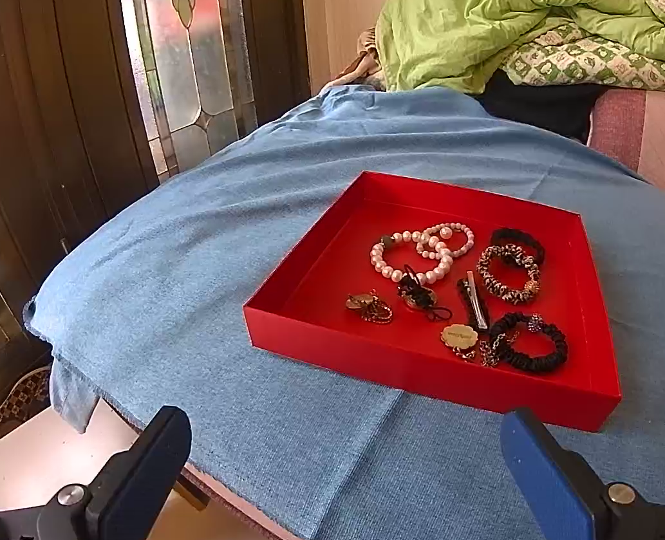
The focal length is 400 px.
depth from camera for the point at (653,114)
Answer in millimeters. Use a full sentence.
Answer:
The depth of the point at (653,114) is 512 mm.
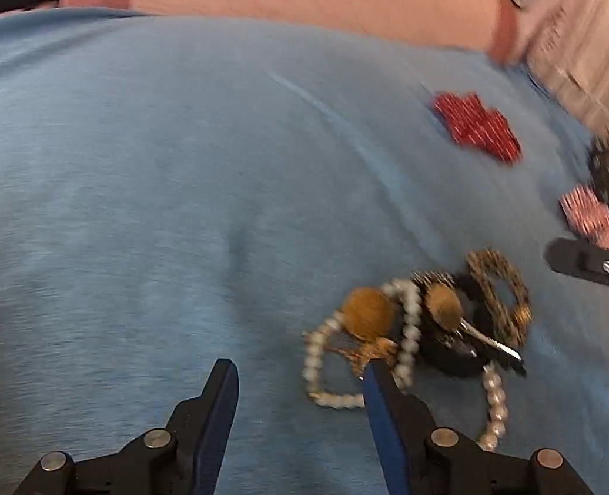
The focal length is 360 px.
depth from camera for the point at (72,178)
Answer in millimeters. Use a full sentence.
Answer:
The depth of the point at (72,178) is 173 mm.
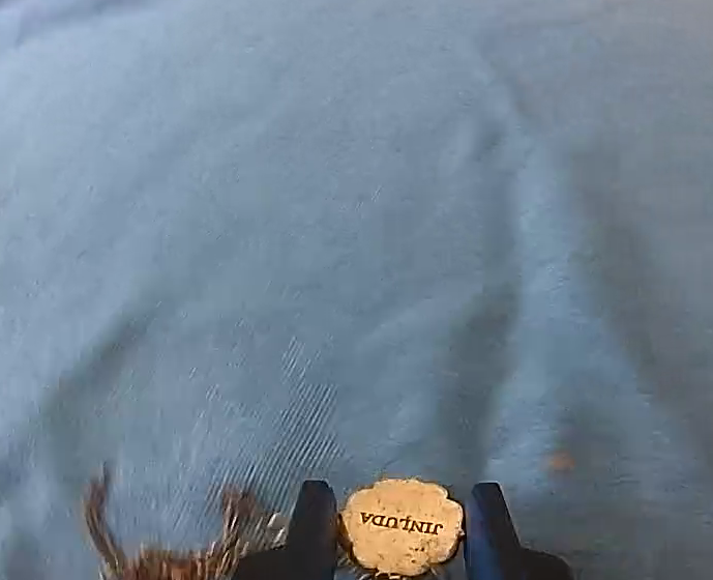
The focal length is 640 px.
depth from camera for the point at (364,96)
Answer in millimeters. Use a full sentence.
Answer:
The depth of the point at (364,96) is 253 mm.
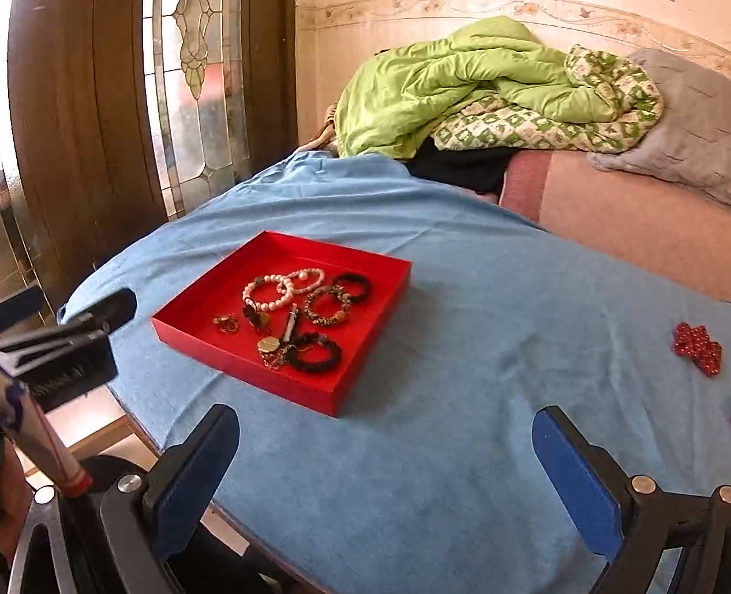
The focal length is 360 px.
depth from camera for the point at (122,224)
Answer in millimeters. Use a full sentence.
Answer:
The depth of the point at (122,224) is 856 mm.
